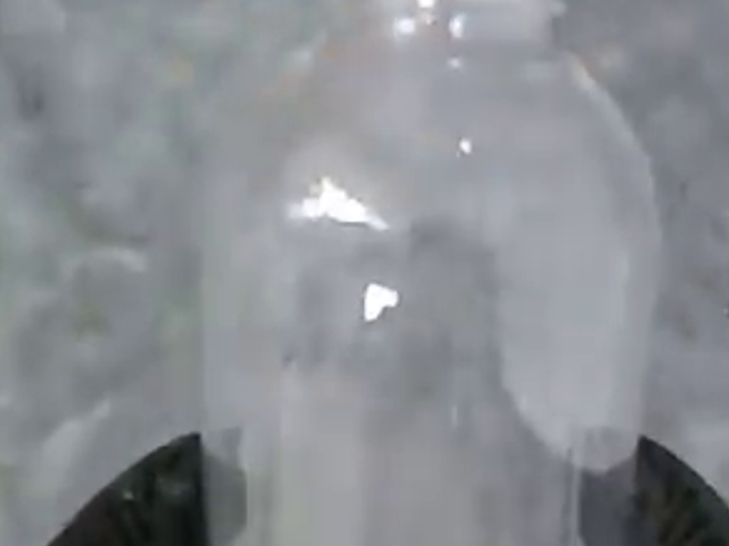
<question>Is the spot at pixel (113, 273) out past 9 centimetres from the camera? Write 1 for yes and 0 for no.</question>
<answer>1</answer>
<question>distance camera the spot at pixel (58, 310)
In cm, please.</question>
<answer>15.1 centimetres</answer>
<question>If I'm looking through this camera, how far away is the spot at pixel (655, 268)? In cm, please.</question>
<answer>15.3 centimetres</answer>
